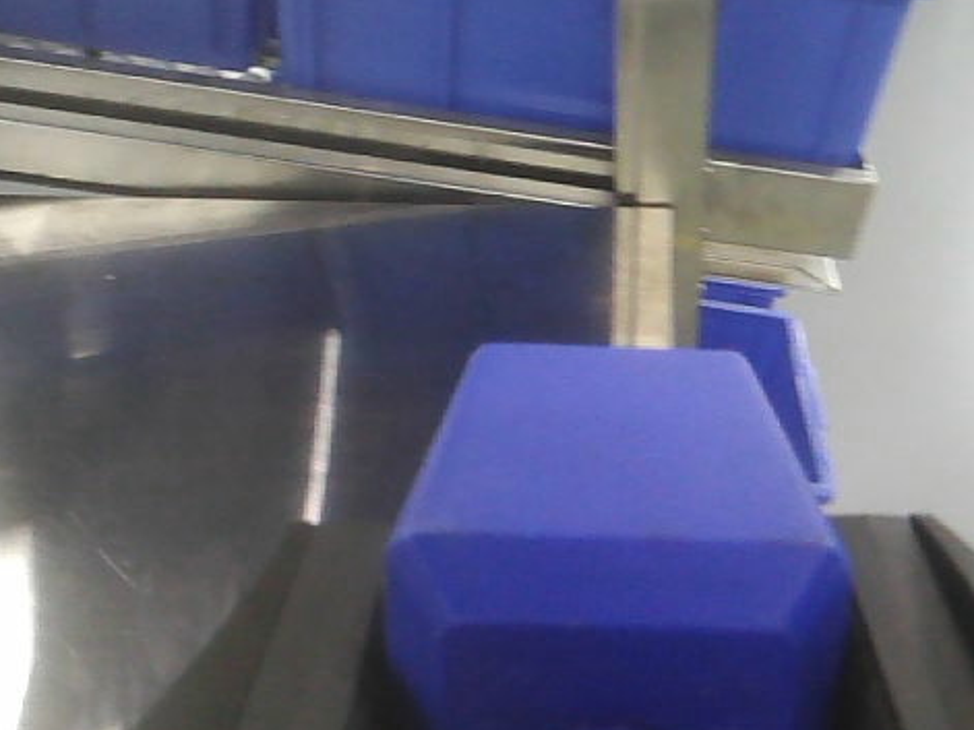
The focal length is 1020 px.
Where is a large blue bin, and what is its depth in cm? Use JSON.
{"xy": [619, 580], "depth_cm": 8.7}
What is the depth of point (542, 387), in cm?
13.1
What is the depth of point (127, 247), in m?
0.67
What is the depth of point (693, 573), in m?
0.09
